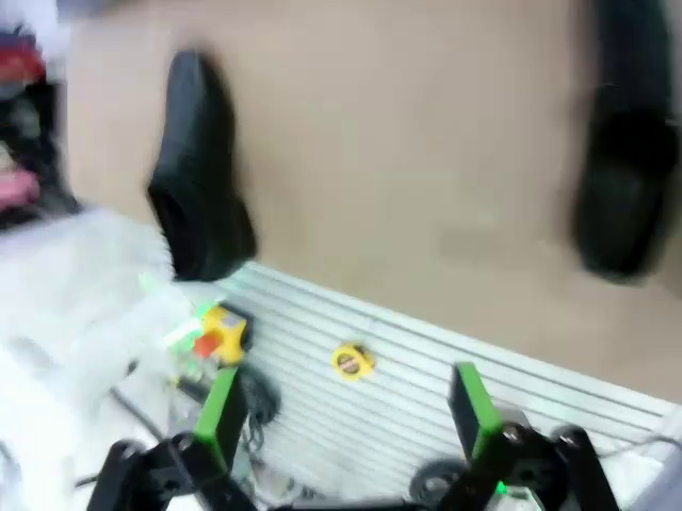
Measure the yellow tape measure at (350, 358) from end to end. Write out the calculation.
Physical span: about 5.7 cm
Edge pixels: (340, 347), (365, 375)
Span in the image = sqrt((365 - 340)^2 + (375 - 347)^2) = 38 px
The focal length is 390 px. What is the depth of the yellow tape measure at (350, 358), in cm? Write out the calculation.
Distance = focal length * physical span / span in the image = 390 * 5.7 / 38 = 58.5 cm
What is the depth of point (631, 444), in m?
0.415
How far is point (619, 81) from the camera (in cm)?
16.2
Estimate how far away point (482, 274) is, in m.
0.326
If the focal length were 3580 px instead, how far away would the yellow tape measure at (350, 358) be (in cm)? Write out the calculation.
Distance = focal length * physical span / span in the image = 3580 * 5.7 / 38 = 537.0 cm
